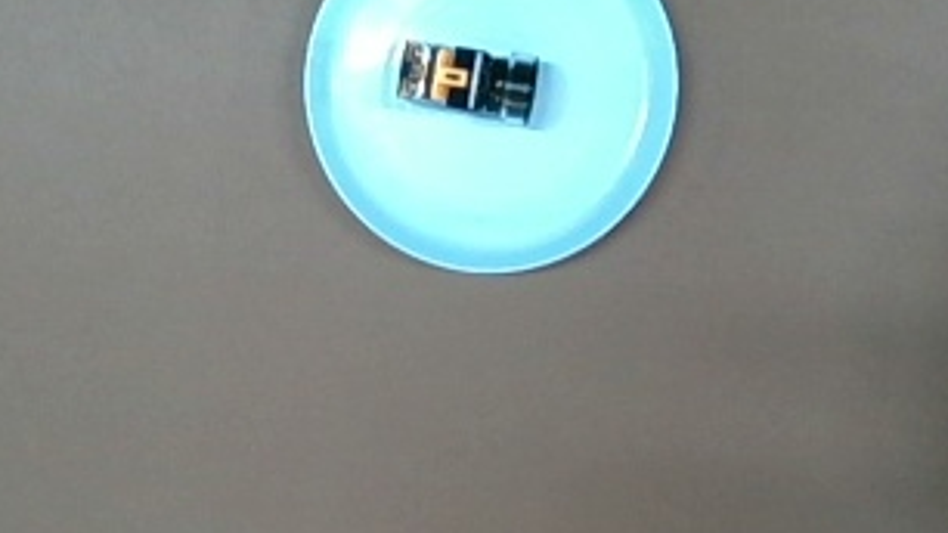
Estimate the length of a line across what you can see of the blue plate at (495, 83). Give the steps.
Actual size ~ 18.5 cm
Edge pixels: (305, 83), (676, 83)
Size in pixels = 676 - 305 = 371 px
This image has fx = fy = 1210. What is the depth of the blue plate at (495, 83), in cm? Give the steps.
Depth = focal length * actual size / size in pixels = 1210 * 18.5 / 371 = 60.3 cm
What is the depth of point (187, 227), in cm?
62.8
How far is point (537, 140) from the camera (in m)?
0.607
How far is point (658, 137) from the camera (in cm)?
60.0
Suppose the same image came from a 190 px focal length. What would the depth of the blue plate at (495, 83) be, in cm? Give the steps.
Depth = focal length * actual size / size in pixels = 190 * 18.5 / 371 = 9.5 cm
